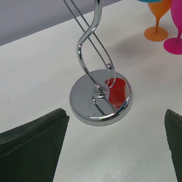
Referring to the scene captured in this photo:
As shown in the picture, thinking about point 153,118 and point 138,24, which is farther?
point 138,24

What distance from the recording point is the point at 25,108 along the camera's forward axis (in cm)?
41.4

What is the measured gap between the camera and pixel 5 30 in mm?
593

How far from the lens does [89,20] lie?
0.592 m

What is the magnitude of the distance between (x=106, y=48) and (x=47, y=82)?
19.3cm

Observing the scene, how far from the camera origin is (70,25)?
1.935 feet

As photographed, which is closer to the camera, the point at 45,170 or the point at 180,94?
the point at 45,170

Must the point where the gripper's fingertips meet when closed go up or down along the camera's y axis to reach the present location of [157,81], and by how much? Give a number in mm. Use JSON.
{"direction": "up", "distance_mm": 42}

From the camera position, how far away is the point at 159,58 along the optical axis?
0.430 m

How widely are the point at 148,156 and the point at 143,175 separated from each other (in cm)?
3.5

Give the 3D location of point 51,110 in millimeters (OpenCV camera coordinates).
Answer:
(-88, 45, 397)

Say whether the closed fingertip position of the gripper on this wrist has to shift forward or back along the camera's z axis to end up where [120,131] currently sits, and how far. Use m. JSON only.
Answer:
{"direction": "forward", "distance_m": 0.186}

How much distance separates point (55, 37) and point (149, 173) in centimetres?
48.3

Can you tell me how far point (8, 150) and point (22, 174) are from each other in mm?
18

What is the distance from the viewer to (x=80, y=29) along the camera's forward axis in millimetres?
569

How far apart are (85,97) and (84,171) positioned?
152mm

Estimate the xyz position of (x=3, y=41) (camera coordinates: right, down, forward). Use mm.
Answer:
(-290, -166, 612)

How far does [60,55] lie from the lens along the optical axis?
505mm

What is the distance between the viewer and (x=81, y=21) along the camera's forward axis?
0.599 metres

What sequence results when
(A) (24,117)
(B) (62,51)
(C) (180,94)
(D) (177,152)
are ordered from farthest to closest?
1. (B) (62,51)
2. (A) (24,117)
3. (C) (180,94)
4. (D) (177,152)

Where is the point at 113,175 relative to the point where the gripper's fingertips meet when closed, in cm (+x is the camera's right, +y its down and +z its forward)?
(1.8, 13.3, 14.1)

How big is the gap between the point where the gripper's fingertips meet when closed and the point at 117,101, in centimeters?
21.2

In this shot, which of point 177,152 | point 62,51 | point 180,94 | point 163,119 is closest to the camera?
point 177,152

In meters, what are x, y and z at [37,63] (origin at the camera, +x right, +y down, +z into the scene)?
(-0.150, -0.079, 0.503)

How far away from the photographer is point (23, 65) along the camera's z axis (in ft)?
1.658

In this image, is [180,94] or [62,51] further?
[62,51]

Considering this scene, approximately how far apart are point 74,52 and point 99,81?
0.497ft
